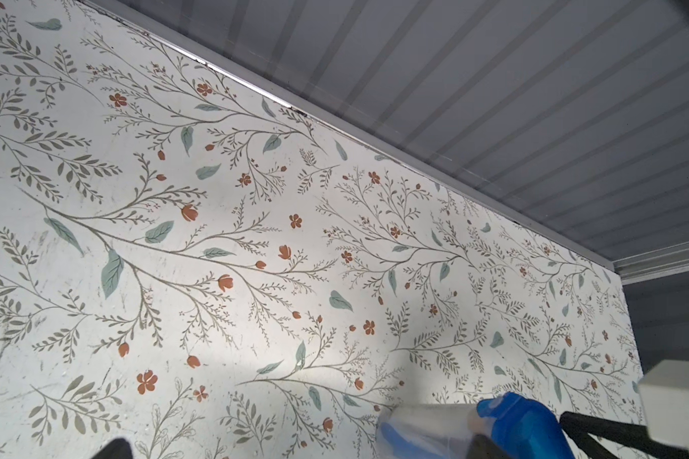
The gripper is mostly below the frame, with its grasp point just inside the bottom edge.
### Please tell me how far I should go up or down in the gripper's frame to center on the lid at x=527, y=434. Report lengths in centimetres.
down by 12 cm

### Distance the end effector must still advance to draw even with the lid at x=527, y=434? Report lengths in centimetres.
approx. 9 cm

